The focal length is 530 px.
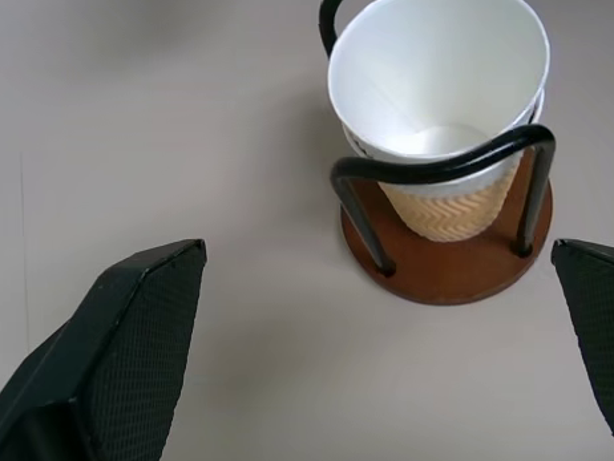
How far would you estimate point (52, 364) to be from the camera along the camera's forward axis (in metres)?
0.063

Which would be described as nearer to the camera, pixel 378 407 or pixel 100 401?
pixel 100 401

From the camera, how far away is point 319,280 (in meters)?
0.269

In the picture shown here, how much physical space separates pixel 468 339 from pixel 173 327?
0.187m

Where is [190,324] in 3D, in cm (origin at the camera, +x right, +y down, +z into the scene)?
(-2.1, 1.7, 9.6)

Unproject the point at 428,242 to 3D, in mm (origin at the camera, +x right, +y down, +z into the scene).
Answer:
(58, 6, 251)

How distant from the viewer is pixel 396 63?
215 mm

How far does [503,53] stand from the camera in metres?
0.193

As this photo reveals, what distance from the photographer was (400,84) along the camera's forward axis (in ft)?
0.734

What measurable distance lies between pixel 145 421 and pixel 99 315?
0.055ft

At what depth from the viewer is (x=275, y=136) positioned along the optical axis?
0.308 metres

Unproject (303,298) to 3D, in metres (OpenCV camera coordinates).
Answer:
(-0.002, 0.034, 0.268)

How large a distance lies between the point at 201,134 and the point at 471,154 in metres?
0.215

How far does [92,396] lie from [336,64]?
0.507 ft

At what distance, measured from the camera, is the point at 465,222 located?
0.695ft

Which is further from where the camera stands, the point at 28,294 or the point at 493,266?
the point at 28,294

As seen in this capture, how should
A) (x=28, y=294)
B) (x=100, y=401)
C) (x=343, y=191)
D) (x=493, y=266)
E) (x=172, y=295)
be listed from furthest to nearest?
(x=28, y=294) > (x=493, y=266) > (x=343, y=191) > (x=172, y=295) > (x=100, y=401)

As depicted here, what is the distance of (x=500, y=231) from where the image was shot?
243 millimetres

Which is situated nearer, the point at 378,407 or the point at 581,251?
the point at 581,251

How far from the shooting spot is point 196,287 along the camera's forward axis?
0.100m

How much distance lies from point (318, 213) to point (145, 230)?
0.350 feet

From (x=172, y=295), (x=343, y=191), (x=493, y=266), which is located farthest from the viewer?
(x=493, y=266)

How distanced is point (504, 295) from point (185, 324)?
0.190m
